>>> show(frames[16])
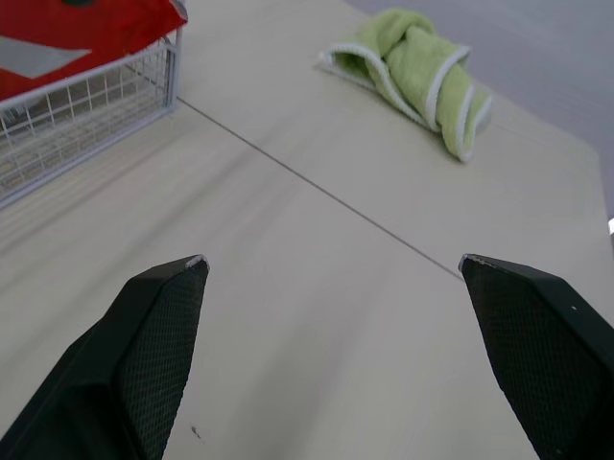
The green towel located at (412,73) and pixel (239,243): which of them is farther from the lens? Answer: The green towel located at (412,73) is further.
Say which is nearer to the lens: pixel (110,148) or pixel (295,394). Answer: Pixel (295,394) is closest.
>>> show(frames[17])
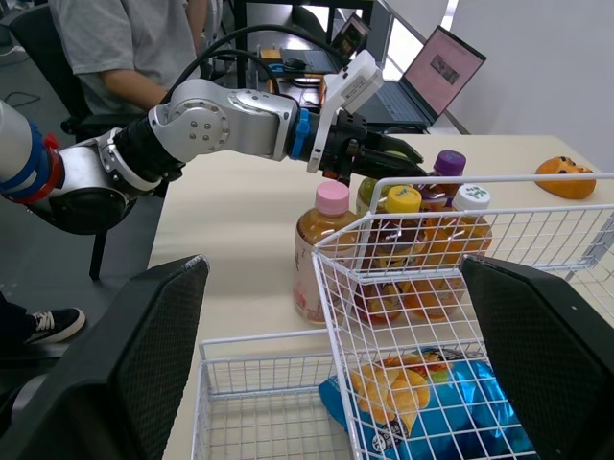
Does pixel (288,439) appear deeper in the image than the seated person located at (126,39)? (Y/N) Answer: N
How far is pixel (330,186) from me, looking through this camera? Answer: It's about 31.7 centimetres away.
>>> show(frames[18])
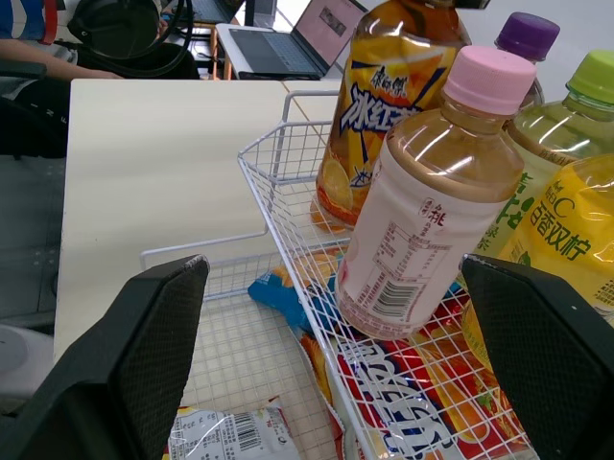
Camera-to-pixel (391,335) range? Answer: I'd estimate 23.0 centimetres.
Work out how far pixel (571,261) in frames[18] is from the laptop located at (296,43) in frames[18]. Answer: The distance is about 120.3 centimetres.
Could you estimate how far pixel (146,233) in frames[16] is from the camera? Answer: 23.7 centimetres from the camera.
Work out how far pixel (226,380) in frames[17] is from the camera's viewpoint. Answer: 35.1 centimetres.
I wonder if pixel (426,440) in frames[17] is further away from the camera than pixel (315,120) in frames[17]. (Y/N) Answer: N
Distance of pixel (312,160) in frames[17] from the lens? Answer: 35.2 centimetres or so.
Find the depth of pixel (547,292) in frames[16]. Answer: I'd estimate 7.0 centimetres.
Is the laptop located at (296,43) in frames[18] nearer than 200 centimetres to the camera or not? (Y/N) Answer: Y
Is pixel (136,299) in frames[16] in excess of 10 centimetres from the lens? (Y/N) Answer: N
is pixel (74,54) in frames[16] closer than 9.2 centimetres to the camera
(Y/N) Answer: N
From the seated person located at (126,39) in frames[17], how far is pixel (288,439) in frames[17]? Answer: I'd say 94.7 centimetres.
